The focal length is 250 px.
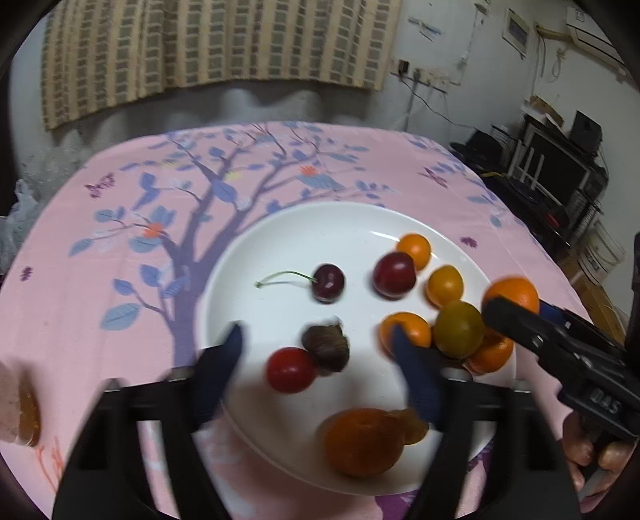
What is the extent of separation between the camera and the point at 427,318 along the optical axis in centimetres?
20.2

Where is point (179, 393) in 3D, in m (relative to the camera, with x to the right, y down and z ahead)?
(-0.044, 0.042, 0.062)

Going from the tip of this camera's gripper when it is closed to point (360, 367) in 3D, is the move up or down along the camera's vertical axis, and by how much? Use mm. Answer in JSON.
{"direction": "down", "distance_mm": 41}

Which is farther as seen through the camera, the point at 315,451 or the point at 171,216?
the point at 171,216

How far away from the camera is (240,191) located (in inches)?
11.74

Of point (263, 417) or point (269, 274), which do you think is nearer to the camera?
point (263, 417)

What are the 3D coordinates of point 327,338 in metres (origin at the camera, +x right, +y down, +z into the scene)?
(0.007, 0.046, 0.146)

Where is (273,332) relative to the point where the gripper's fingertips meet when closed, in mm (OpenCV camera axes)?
(-31, 16, 44)

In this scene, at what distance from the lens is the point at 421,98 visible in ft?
2.894

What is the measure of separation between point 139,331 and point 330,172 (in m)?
0.327

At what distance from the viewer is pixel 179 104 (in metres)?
0.683

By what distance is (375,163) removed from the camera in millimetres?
420

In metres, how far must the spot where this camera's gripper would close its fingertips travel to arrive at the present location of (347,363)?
0.041

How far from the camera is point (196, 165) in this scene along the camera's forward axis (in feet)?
1.079

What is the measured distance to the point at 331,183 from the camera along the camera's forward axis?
0.336 m

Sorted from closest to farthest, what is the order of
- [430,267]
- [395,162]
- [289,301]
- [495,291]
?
1. [495,291]
2. [289,301]
3. [430,267]
4. [395,162]

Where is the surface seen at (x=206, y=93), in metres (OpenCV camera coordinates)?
(-0.412, -0.634, 0.692)

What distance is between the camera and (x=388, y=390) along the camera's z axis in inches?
6.07

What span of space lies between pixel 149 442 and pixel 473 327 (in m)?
0.230

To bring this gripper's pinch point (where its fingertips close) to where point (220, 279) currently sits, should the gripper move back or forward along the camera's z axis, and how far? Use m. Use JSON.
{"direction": "forward", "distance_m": 0.037}

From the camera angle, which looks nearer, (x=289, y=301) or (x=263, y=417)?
(x=263, y=417)

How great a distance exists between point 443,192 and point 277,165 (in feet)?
0.957

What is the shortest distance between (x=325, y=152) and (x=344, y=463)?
44.1 centimetres

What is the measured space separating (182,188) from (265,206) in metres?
0.125

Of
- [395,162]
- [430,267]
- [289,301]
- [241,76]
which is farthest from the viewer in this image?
[241,76]

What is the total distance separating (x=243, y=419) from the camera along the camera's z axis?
11.4cm

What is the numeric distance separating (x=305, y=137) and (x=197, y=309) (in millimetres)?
393
